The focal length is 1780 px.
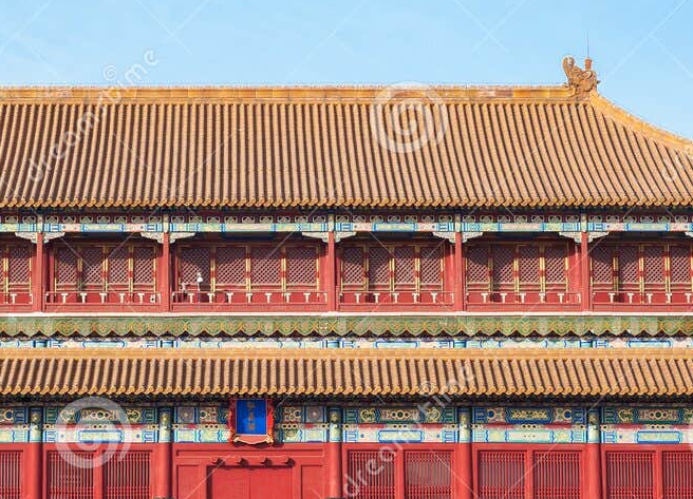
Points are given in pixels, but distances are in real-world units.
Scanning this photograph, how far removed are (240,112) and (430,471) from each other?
12.4 metres

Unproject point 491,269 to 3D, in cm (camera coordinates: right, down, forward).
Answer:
(372, 52, 4586)

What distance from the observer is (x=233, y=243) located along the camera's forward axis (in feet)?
149

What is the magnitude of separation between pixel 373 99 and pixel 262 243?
662cm

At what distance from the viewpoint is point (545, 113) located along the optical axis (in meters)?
49.6

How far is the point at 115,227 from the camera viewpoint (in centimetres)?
4479

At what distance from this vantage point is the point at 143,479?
42.4 meters

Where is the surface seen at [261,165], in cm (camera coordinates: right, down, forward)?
(-224, -222, 4672)

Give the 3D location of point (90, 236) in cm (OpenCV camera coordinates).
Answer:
(-653, -33, 4502)

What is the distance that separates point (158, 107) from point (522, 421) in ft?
46.2

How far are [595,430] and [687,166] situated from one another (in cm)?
795

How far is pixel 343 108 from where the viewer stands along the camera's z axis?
49.8 metres

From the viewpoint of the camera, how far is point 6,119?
4909 centimetres

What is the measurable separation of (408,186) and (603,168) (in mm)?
5195

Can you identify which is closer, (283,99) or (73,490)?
(73,490)

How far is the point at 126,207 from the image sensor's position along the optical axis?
44379 millimetres

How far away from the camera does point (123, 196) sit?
4488cm

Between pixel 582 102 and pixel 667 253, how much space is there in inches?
236

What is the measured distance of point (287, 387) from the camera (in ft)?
139
